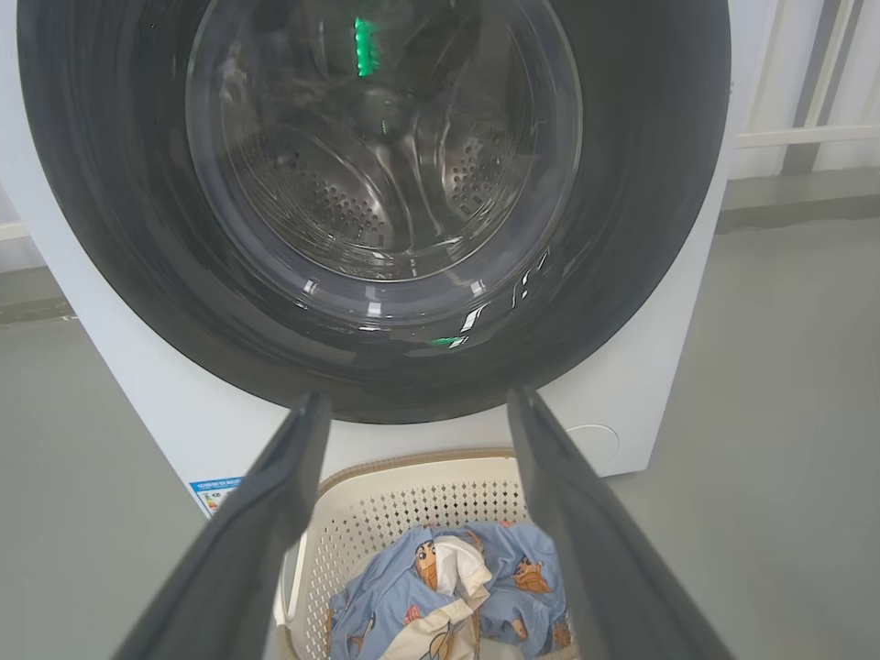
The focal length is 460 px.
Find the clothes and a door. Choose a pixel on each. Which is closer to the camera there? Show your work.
Clothes: pixel (528, 559), depth: about 47.1 cm
Door: pixel (633, 230), depth: about 35.9 cm
Depths: 35.9 < 47.1
Closer: door
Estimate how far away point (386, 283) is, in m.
0.439
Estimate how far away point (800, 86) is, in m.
1.182
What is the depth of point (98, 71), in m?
0.274
